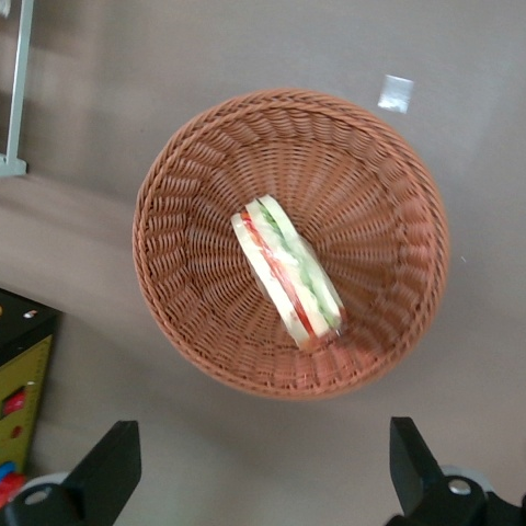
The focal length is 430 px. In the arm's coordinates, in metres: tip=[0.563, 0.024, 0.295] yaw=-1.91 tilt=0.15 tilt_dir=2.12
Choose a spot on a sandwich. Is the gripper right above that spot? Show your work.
Sandwich: at (301, 290)
Spot straight below the gripper: (300, 263)
Offset right in the image ≈ 0.002 m
Offset up in the image ≈ -0.018 m
Image right, in the arm's axes = (cos(yaw), sin(yaw)) = (cos(-1.91), sin(-1.91)) = (-0.333, -0.943)
Image up, in the arm's axes = (-sin(yaw), cos(yaw)) = (0.943, -0.333)
Move = offset right · image right + offset up · image up = 0.002 · (-0.333, -0.943) + (-0.018) · (0.943, -0.333) = (-0.018, 0.004) m
Goal = tip + move = (0.563, 0.024) + (-0.018, 0.004) = (0.545, 0.028) m
Length of the move = √((-0.018)² + 0.004²) = 0.018 m
Lined up (within 0.02 m)? 0.018 < 0.02, so yes
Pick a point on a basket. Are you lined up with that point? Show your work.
Basket: at (352, 185)
Spot straight below the gripper: (300, 263)
Offset right in the image ≈ 0.045 m
Offset up in the image ≈ 0.058 m
Image right, in the arm's axes = (cos(yaw), sin(yaw)) = (cos(-1.91), sin(-1.91)) = (-0.333, -0.943)
Image up, in the arm's axes = (-sin(yaw), cos(yaw)) = (0.943, -0.333)
Move = offset right · image right + offset up · image up = 0.045 · (-0.333, -0.943) + 0.058 · (0.943, -0.333) = (0.040, -0.062) m
Goal = tip + move = (0.563, 0.024) + (0.040, -0.062) = (0.603, -0.038) m
Length of the move = √(0.040² + (-0.062)²) = 0.074 m
Lined up (within 0.02 m)? 0.074 ≥ 0.02, so no
